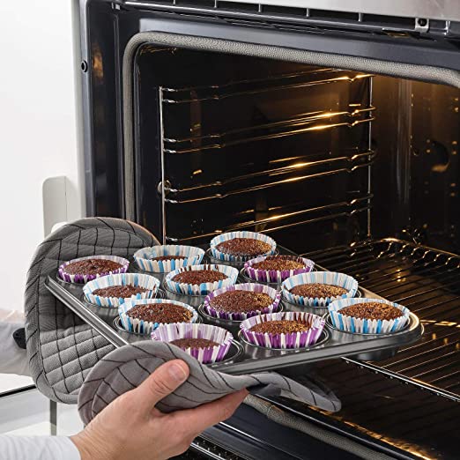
<question>Report the longest visible dimension of the striped paper cupcake liner located at x=366, y=322.
a: 0.71 m
b: 0.15 m
c: 0.07 m
d: 0.32 m</question>
<answer>c</answer>
